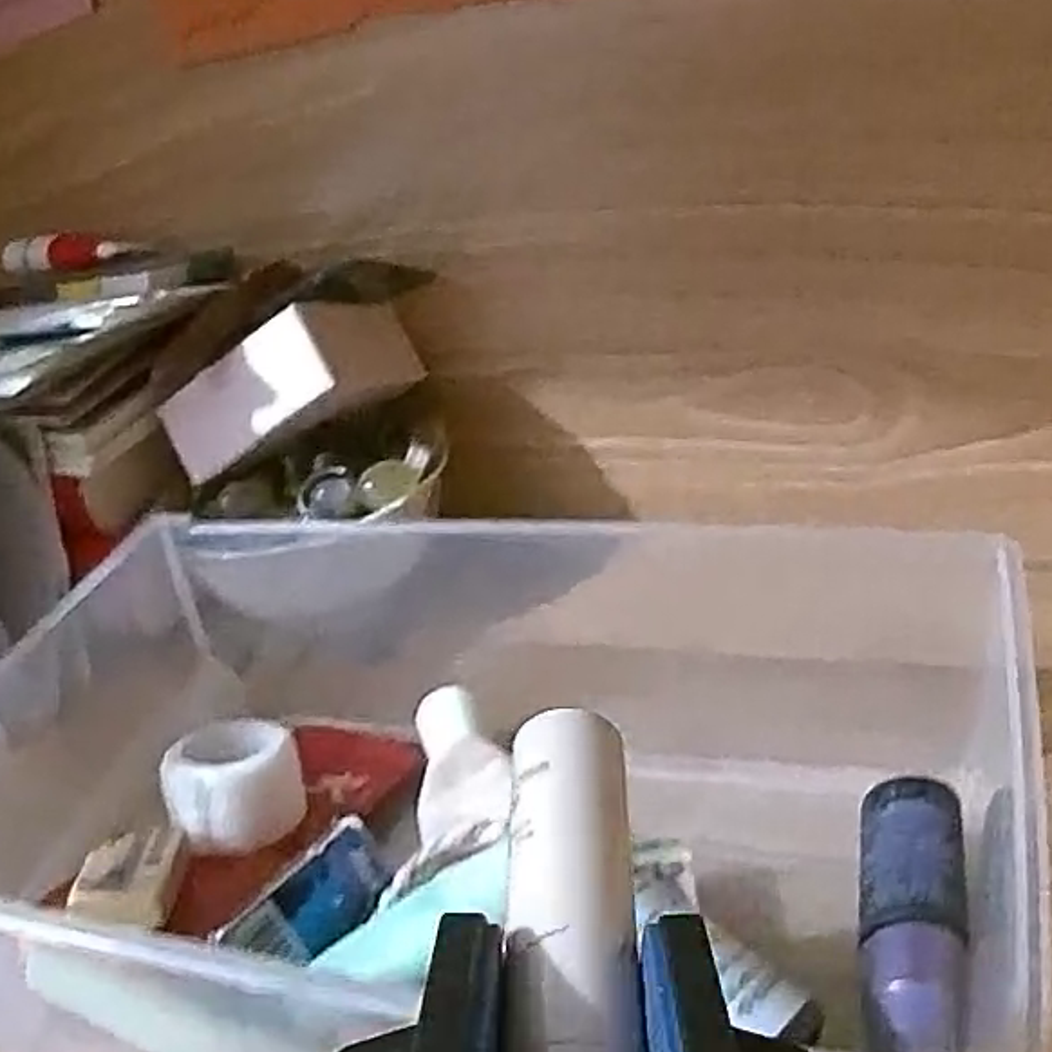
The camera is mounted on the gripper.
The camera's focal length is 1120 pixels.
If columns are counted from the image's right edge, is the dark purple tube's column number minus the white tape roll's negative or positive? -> Negative
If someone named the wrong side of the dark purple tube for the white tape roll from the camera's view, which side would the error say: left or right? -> Right
